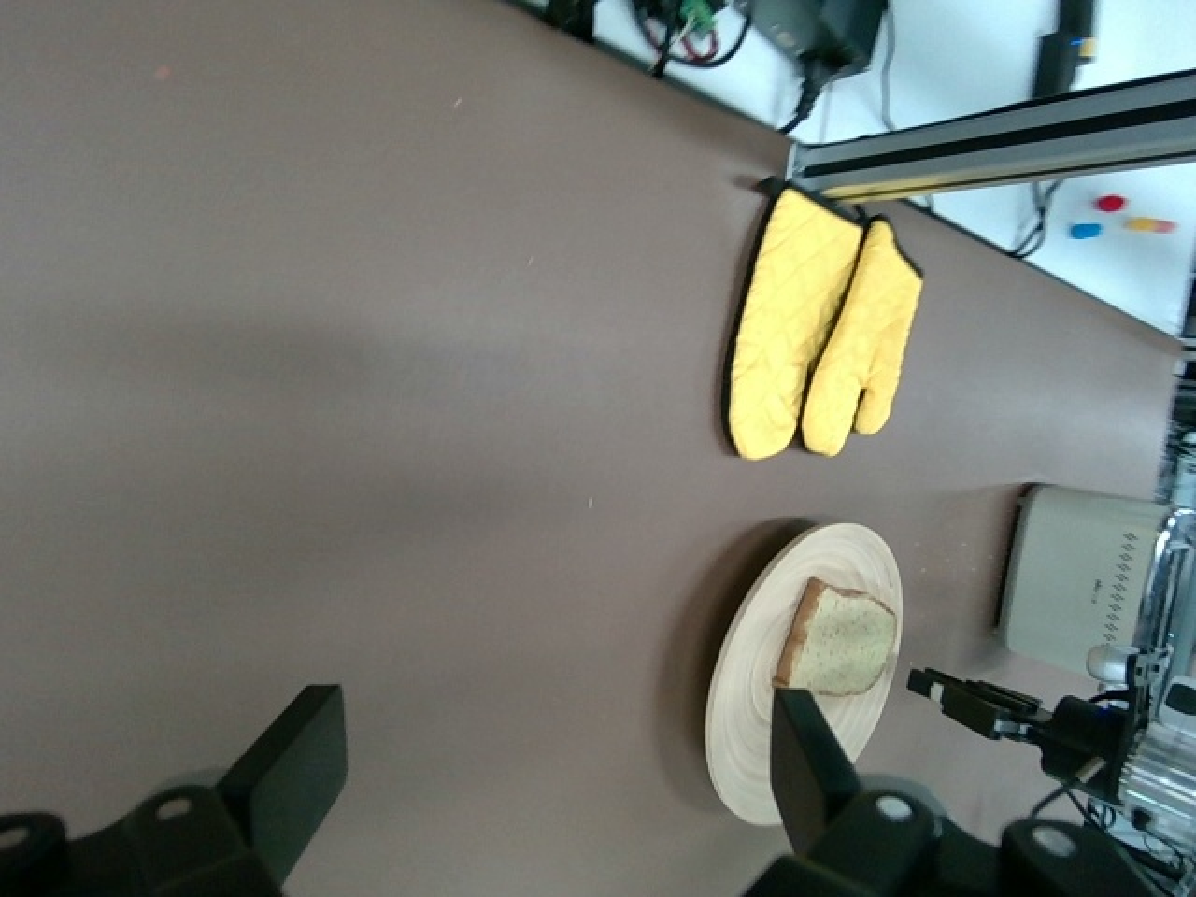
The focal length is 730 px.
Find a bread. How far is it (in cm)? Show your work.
Location: (841, 640)
Endpoints: (822, 693), (856, 590)
Span in pixels = √((856 - 822)² + (693 - 590)²) = 108 px
Actual span ≈ 10.8 cm
Depth = focal length · actual span / span in pixels = 730 · 10.8 / 108 = 73.0 cm
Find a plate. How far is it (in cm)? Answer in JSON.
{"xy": [845, 555], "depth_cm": 71.1}
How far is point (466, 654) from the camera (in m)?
0.496
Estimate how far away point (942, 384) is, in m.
0.847
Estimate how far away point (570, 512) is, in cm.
53.3
